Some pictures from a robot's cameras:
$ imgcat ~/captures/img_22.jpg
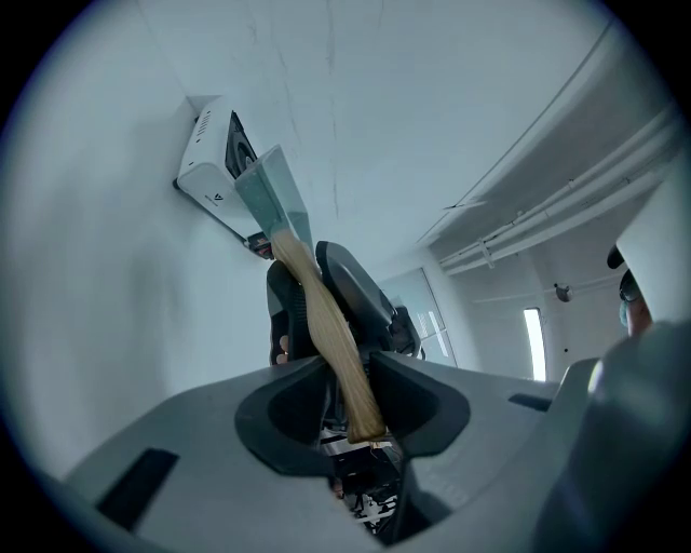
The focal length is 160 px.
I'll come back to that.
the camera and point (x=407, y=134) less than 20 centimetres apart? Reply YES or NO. NO
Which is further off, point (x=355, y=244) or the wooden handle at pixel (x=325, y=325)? Point (x=355, y=244)
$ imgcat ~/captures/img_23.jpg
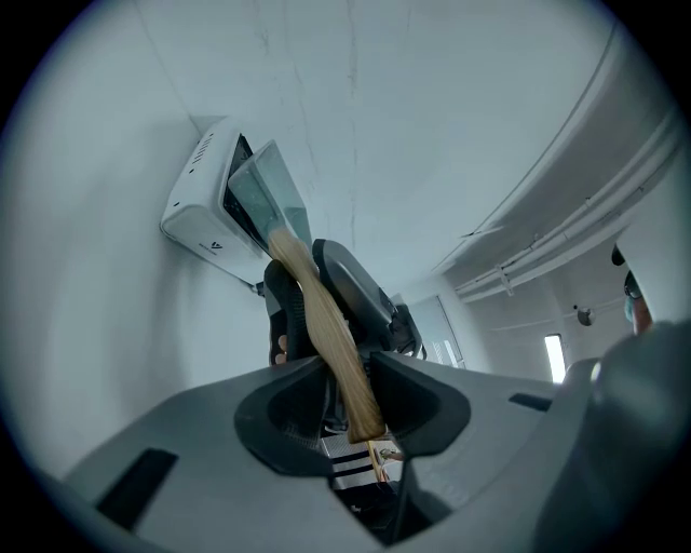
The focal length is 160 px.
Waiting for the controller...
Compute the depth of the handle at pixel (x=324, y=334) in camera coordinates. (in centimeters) Approx. 9.0 centimetres
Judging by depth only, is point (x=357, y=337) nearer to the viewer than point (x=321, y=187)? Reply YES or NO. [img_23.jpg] YES
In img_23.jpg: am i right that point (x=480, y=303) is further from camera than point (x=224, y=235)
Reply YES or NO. YES
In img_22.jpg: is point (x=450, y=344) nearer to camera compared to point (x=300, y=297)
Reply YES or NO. NO
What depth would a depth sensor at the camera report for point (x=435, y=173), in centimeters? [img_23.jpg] Approx. 48.7 centimetres
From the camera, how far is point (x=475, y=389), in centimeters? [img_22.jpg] Approx. 4.3 centimetres
